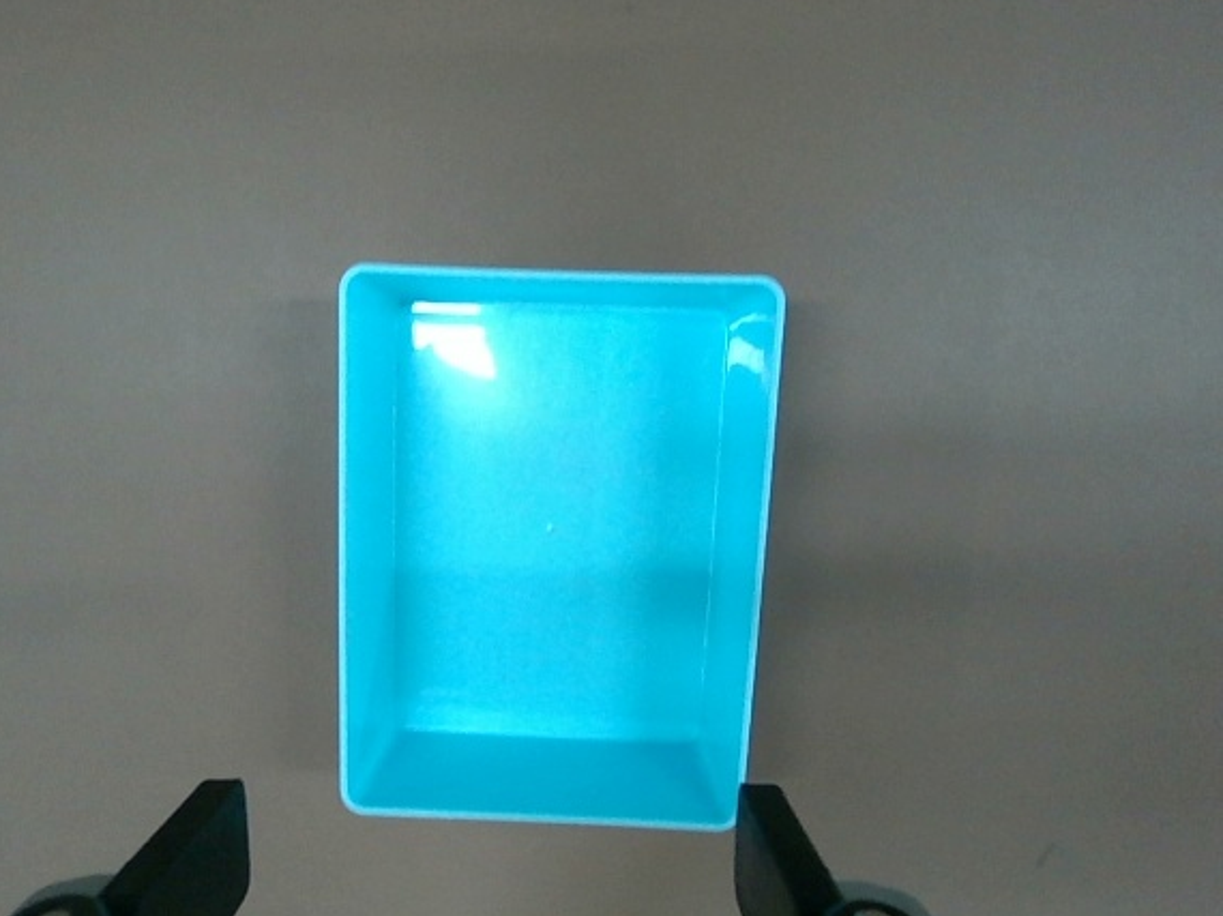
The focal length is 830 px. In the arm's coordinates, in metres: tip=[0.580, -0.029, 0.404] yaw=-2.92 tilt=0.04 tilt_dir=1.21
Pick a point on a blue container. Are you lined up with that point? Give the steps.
Blue container: at (558, 434)
Going straight down, the gripper lands at: (542, 535)
Offset right in the picture: about 0.012 m
Offset up in the picture: about 0.069 m
Picture right, in the arm's axes = (cos(yaw), sin(yaw)) = (cos(-2.92), sin(-2.92)) = (-0.976, -0.220)
Picture up, in the arm's axes = (-sin(yaw), cos(yaw)) = (0.220, -0.976)
Move = offset right * picture right + offset up * picture up = 0.012 * (-0.976, -0.220) + 0.069 * (0.220, -0.976) = (0.003, -0.070) m
Goal = tip + move = (0.580, -0.029) + (0.003, -0.070) = (0.583, -0.099) m
Distance to move = sqrt(0.003^2 + (-0.070)^2) = 0.070 m
Lined up (within 0.02 m)? 0.070 >= 0.02, so no
